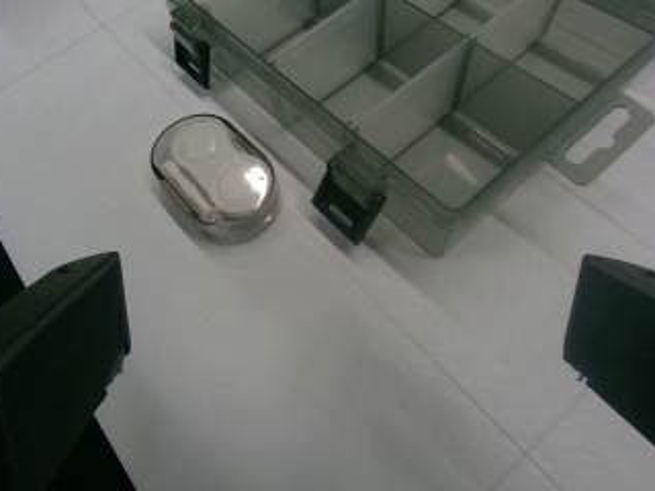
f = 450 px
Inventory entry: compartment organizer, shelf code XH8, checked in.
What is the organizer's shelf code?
XH8
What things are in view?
A greenish clear box with compartments and black latches, a small clear-topped case, and two dark gripper fingers over a white surface.
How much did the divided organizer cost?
The photo doesn't show its price, so I can't tell.
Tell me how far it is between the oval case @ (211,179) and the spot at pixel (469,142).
I'd say 11.5 cm.
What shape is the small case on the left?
It is oval, with rounded ends.
